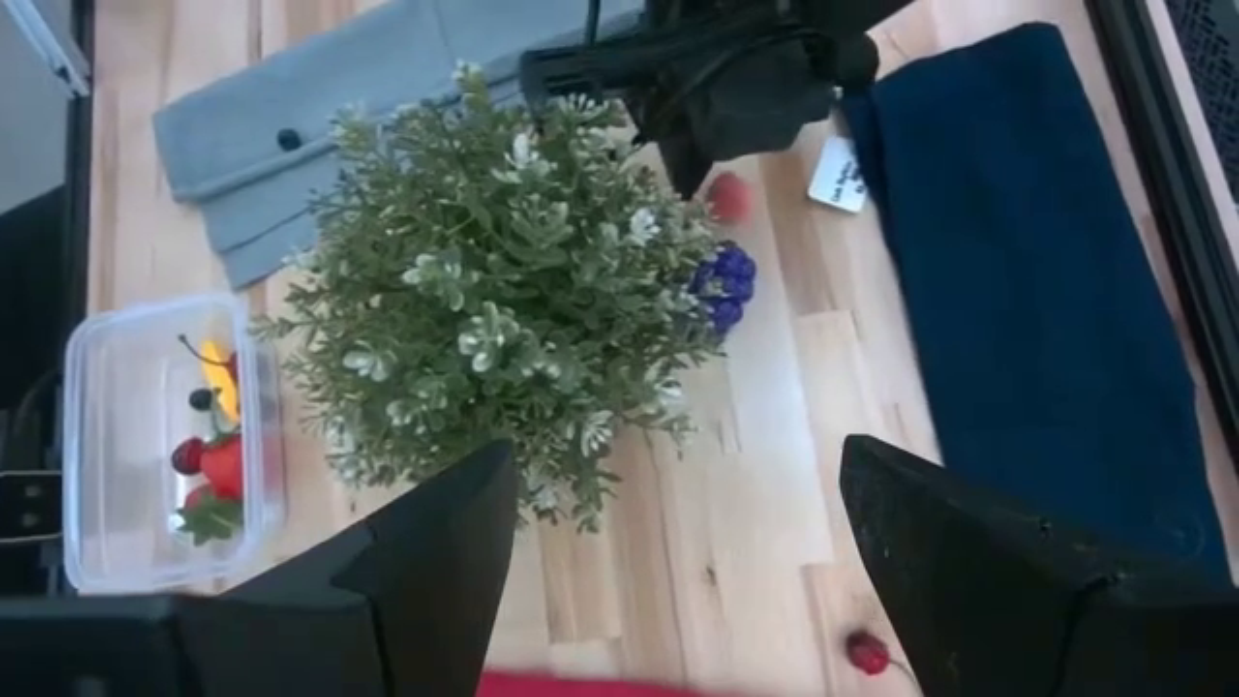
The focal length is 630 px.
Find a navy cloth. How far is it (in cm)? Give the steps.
Position in the image: (1027, 272)
Edges: (917, 358), (1158, 293)
Apparent span = √((1158 - 917)² + (358 - 293)²) = 250 px
Real span ≈ 13.8 cm
Depth = focal length · real span / apparent span = 630 · 13.8 / 250 = 34.8 cm
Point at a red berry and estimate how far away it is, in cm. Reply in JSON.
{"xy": [868, 653], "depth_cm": 35.1}
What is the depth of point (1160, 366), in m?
0.352
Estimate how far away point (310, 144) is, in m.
0.450
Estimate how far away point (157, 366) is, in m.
0.433
